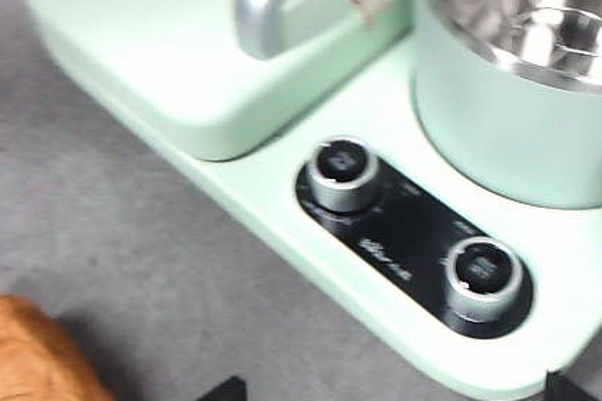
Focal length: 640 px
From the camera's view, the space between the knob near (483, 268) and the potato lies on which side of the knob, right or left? left
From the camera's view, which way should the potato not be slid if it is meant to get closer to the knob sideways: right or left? left
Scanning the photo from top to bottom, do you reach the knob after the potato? no
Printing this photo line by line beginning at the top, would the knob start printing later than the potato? no
